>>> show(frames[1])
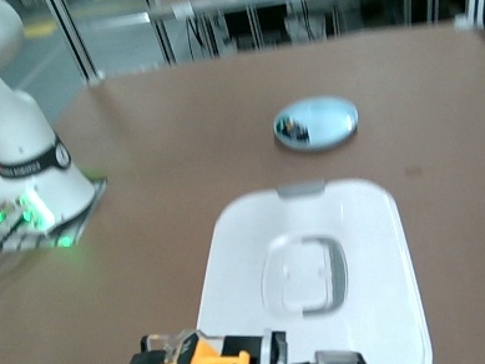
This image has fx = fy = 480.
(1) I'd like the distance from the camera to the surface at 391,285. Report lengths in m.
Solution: Roughly 0.494m.
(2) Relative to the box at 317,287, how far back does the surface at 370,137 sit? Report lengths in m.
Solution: Roughly 0.485m.
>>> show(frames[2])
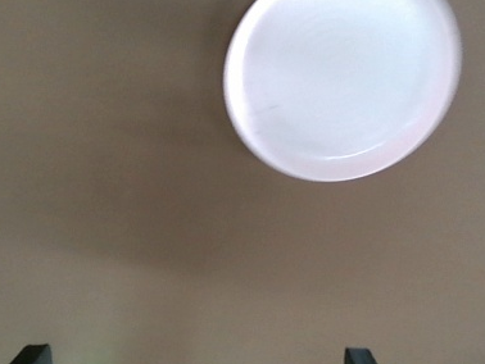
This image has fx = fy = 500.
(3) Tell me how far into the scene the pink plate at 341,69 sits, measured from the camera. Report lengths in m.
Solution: Roughly 0.412m.
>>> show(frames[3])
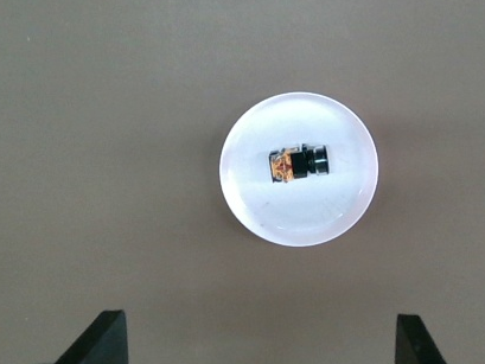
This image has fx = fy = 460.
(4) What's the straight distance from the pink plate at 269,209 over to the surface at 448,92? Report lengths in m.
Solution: Roughly 0.253m.
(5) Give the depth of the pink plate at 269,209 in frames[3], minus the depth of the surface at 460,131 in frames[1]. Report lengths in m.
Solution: -0.390m.
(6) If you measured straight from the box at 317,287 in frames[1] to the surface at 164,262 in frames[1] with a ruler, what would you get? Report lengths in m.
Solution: Roughly 0.387m.
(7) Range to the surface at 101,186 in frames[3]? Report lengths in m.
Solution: Roughly 0.573m.
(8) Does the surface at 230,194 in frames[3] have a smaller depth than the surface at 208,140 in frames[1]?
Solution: Yep.
